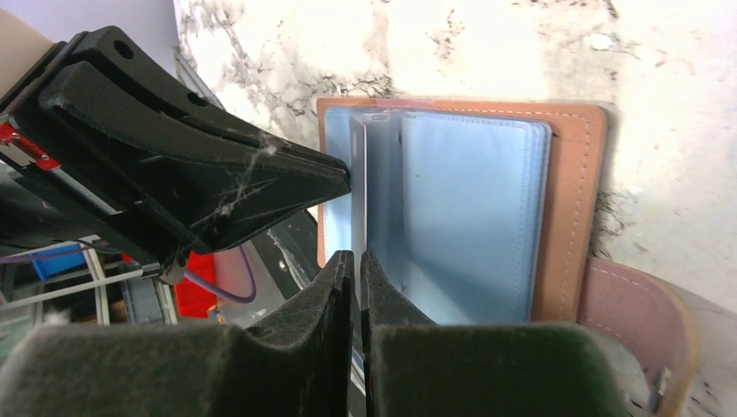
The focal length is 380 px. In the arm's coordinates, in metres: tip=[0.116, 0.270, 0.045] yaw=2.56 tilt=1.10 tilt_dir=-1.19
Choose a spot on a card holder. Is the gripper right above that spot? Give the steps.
Card holder: pixel (454, 169)
Going straight down, the gripper lands at: (407, 244)
Error right in the image ≈ 0.024 m
Error up in the image ≈ 0.038 m
Image right, in the arm's axes = (cos(yaw), sin(yaw)) = (cos(2.56), sin(2.56)) = (-0.836, 0.549)
Image up, in the arm's axes = (-sin(yaw), cos(yaw)) = (-0.549, -0.836)
Move = error right · image right + error up · image up = 0.024 · (-0.836, 0.549) + 0.038 · (-0.549, -0.836) = (-0.041, -0.019) m
Goal = tip + move = (0.116, 0.270) + (-0.041, -0.019) = (0.075, 0.251) m
Distance to move = √((-0.041)² + (-0.019)²) = 0.045 m
Lined up (within 0.02 m)? 0.045 ≥ 0.02, so no
